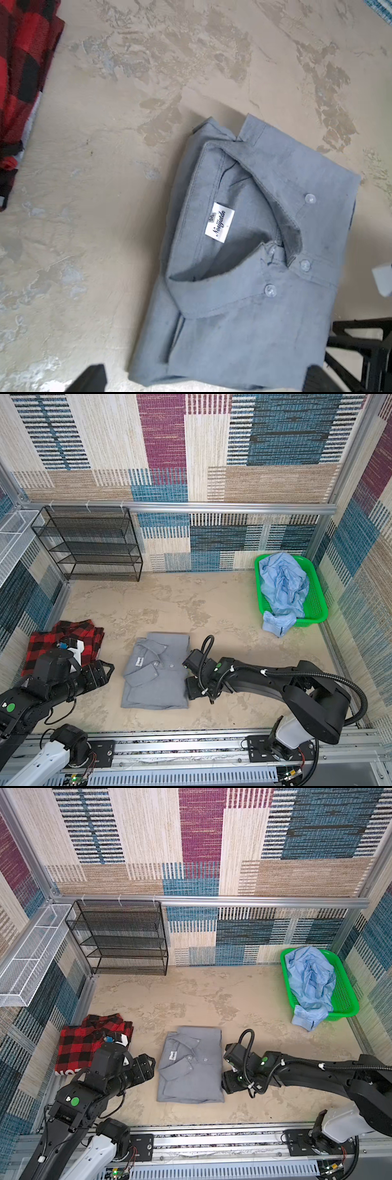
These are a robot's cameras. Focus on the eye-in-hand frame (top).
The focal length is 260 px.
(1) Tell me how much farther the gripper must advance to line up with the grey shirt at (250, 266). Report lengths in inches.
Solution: 5.8 in
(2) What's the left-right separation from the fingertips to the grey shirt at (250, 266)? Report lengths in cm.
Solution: right: 4.6 cm
